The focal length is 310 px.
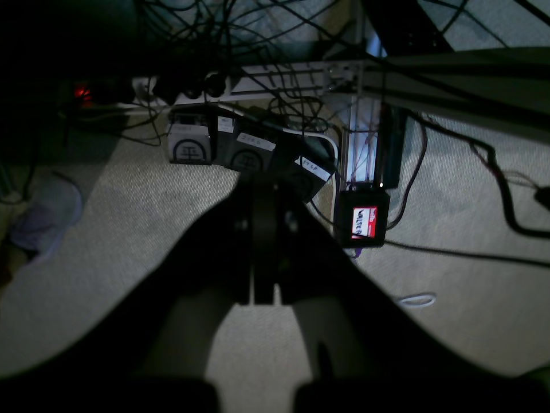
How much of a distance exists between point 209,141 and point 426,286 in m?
0.66

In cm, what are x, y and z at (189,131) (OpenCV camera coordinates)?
(-15.2, -13.3, 54.2)

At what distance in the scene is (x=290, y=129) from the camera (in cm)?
56.9

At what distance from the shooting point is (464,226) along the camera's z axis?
29.74 inches

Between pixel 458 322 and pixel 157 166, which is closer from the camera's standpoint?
pixel 157 166

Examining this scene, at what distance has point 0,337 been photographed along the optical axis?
2.735ft

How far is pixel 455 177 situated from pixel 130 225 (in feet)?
2.38

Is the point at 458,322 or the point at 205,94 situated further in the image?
the point at 458,322

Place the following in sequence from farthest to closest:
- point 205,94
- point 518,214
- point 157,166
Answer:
point 518,214 → point 157,166 → point 205,94

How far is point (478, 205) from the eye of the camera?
0.73 m

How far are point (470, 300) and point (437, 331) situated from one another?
124mm

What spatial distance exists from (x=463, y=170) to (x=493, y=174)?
6.7cm

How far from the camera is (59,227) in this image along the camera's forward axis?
0.65 meters

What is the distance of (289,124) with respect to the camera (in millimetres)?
569

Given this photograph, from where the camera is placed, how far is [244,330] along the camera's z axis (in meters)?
0.83

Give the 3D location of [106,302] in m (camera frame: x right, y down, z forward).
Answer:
(-0.430, 0.243, 0.766)

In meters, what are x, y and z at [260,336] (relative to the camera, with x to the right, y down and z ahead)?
(-0.039, 0.353, 0.837)

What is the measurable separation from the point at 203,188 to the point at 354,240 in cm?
32.8

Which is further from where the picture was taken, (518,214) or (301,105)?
(518,214)

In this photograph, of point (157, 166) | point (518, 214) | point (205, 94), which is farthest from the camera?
point (518, 214)

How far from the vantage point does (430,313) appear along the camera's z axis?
858mm

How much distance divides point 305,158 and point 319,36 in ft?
0.67

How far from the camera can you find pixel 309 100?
1.791 ft
